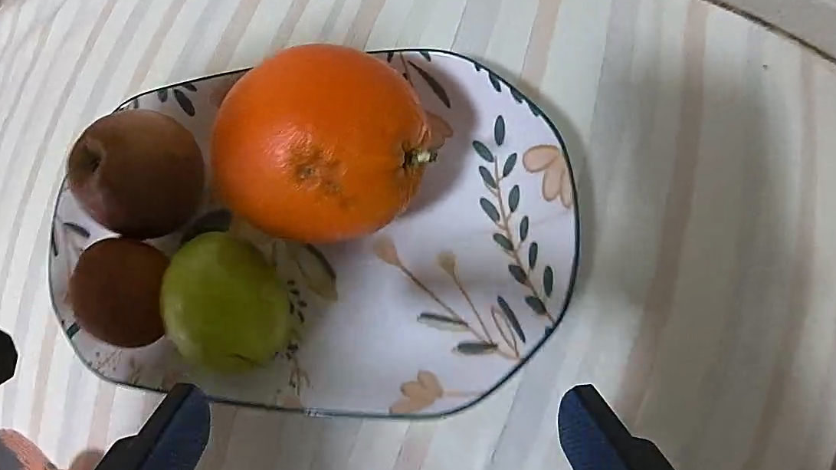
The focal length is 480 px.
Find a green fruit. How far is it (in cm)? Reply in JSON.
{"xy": [225, 311], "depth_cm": 17.0}
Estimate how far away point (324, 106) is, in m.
0.146
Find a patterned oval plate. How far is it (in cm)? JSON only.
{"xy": [417, 318], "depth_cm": 20.1}
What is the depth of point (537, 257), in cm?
18.4
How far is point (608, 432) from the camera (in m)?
0.089
